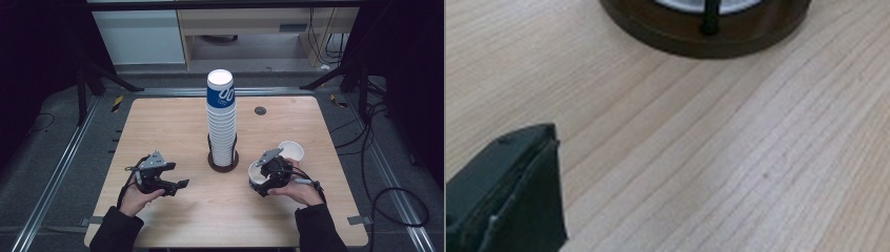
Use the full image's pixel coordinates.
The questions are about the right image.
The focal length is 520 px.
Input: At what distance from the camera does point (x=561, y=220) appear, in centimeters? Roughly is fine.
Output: Looks like 10 centimeters.
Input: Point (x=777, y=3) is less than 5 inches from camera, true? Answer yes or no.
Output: no
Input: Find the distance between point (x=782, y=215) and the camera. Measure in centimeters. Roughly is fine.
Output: About 19 centimeters.
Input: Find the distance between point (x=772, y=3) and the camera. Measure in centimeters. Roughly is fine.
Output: Its depth is about 24 centimeters.
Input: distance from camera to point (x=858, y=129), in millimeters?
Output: 211 millimeters or so.
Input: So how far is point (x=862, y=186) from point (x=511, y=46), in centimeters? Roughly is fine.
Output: I get 16 centimeters.
